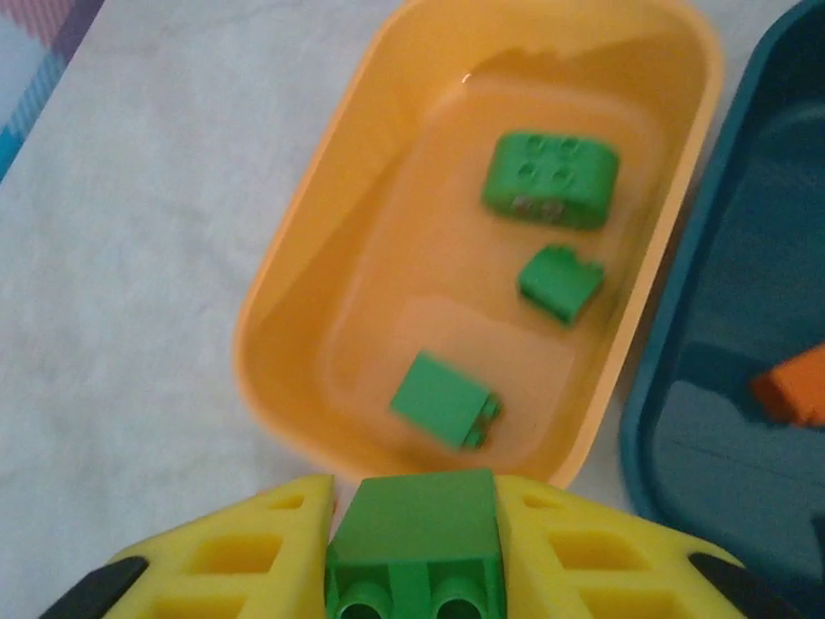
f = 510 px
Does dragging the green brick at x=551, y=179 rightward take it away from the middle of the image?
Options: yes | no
yes

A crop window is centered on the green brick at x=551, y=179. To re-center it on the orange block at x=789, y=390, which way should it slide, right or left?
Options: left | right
right

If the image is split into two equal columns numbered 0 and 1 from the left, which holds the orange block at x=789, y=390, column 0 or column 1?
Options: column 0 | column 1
column 1

